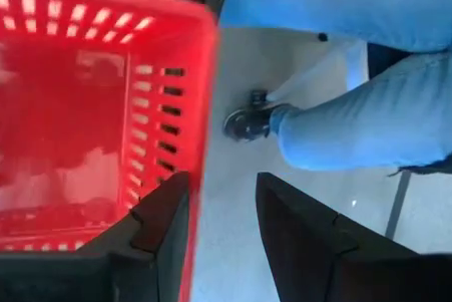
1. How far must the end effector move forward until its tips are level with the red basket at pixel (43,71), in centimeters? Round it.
4 centimeters
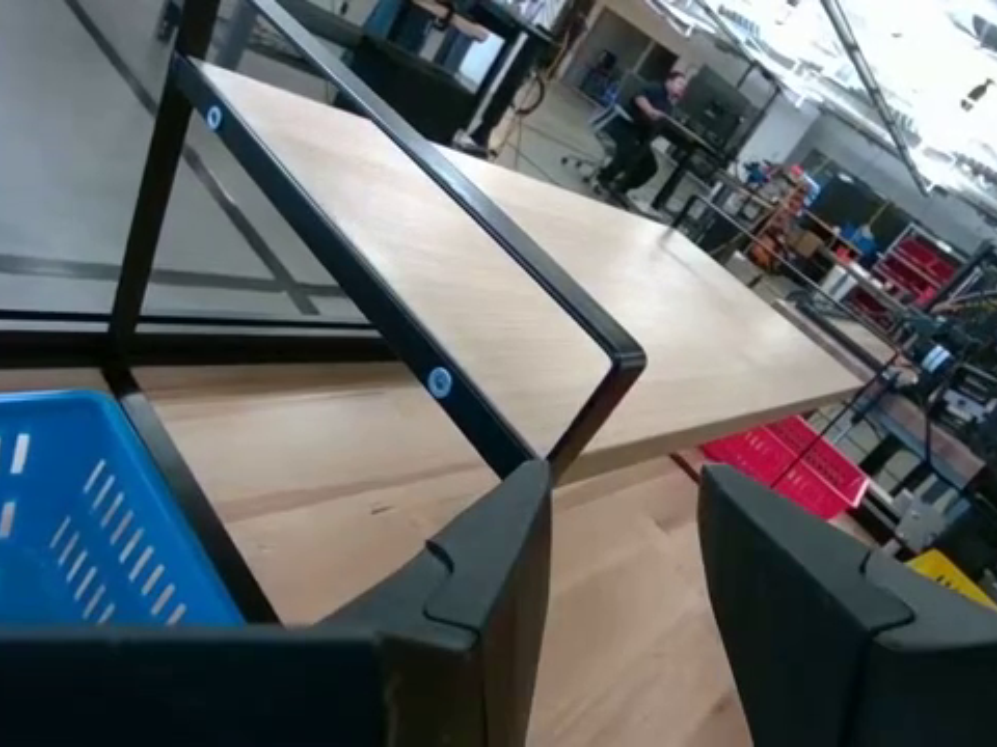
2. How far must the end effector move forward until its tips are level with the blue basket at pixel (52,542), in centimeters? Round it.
8 centimeters
